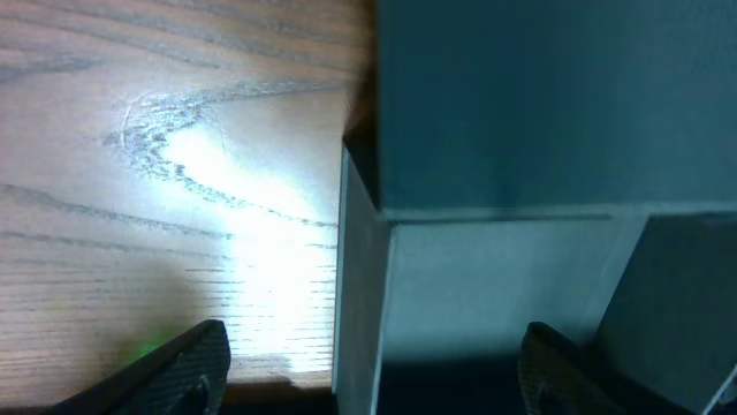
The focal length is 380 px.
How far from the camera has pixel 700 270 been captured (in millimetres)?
206

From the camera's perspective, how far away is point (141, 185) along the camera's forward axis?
168 millimetres

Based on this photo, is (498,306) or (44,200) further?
(498,306)

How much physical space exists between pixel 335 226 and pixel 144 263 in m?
0.097

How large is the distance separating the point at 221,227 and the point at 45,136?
0.257ft

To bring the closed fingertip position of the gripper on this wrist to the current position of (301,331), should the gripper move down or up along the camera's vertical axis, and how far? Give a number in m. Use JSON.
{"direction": "down", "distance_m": 0.041}

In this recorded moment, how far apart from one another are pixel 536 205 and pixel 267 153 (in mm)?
116

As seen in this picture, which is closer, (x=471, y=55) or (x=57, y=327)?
(x=471, y=55)

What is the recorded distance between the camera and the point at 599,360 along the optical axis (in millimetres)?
281

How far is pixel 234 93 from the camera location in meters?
0.158

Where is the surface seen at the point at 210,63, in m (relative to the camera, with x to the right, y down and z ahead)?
(-0.065, -0.058, 0.151)

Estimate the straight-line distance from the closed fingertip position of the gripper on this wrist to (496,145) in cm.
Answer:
7.1

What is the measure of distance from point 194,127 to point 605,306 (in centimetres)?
29.2

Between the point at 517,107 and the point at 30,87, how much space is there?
0.180 m

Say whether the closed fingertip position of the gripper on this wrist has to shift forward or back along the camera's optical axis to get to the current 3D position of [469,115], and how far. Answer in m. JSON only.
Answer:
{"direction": "forward", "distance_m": 0.021}

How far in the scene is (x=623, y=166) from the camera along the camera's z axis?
0.427 ft

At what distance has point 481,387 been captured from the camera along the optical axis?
28.4 centimetres

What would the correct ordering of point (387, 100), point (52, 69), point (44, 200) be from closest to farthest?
point (387, 100) → point (52, 69) → point (44, 200)

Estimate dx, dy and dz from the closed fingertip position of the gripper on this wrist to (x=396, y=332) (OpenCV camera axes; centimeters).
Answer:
(1.8, 4.7, 14.7)

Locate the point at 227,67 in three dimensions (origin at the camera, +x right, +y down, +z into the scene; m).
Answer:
(-0.059, -0.058, 0.153)

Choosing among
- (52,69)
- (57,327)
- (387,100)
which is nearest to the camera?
(387,100)

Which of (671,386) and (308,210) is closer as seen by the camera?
(308,210)

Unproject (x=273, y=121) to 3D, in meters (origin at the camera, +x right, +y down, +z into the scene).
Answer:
(-0.044, -0.038, 0.167)

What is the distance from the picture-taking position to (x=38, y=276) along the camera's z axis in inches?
6.98

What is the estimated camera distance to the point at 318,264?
20.7 centimetres

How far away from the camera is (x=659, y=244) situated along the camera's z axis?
0.231m
